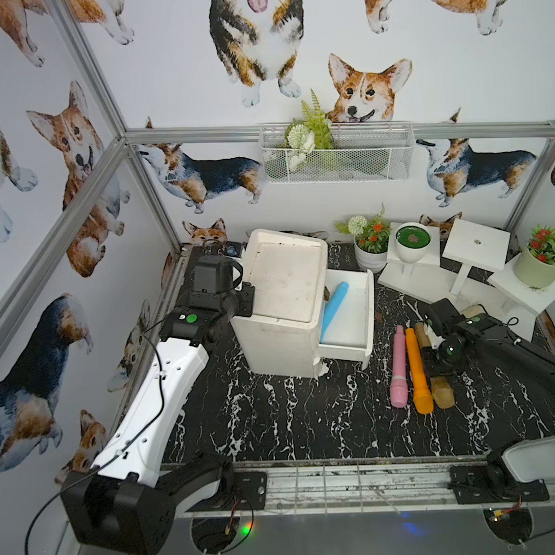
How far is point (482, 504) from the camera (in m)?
0.737
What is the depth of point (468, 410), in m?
0.870
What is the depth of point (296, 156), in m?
0.863
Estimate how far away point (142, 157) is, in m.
1.004
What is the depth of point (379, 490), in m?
0.761
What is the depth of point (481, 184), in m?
1.106
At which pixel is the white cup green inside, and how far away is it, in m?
(412, 240), 0.925 m
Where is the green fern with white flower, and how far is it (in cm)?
(301, 141), 83.5 cm
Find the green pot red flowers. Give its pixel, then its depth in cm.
(537, 266), 84.5 cm
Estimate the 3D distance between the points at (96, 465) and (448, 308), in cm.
63.8
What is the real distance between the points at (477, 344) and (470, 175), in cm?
66.2
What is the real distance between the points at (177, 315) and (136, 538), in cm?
27.0
